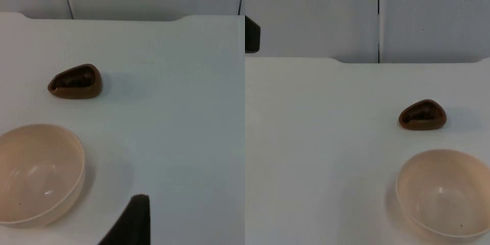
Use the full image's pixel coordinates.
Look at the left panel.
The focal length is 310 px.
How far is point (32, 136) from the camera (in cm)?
44.0
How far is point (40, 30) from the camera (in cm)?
71.5
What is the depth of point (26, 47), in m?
0.675
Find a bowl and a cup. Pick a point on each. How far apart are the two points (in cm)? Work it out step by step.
Bowl: at (38, 173), depth ≈ 46.1 cm
Cup: at (75, 81), depth ≈ 56.7 cm
Difference in the image plane ≈ 15.4 cm
Depth difference = 56.7 − 46.1 = 10.6 cm
Straight-line distance = √(difference in the image plane² + depth difference²) = √(15.4² + 10.6²) = 18.7 cm
